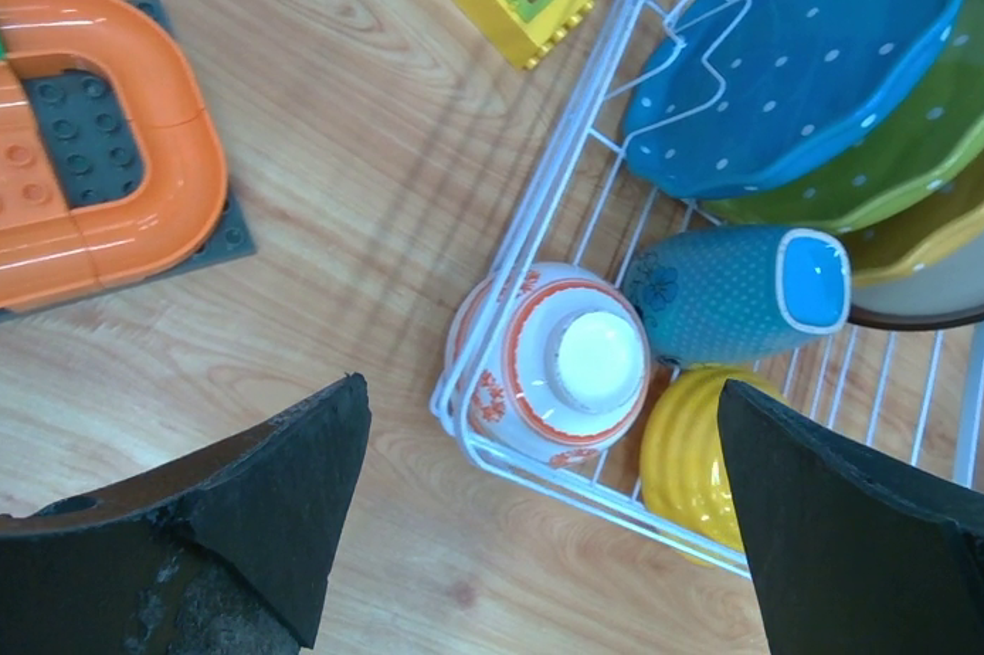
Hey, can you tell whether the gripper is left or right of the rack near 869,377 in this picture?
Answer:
Left.
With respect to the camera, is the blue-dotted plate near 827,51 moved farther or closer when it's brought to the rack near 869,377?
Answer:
Farther.
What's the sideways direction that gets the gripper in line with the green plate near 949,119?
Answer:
Right.
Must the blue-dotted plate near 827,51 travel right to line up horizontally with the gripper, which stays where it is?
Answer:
No.
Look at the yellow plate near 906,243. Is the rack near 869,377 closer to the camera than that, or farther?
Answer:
Farther.
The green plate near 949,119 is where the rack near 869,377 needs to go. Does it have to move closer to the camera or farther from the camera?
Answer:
Closer.
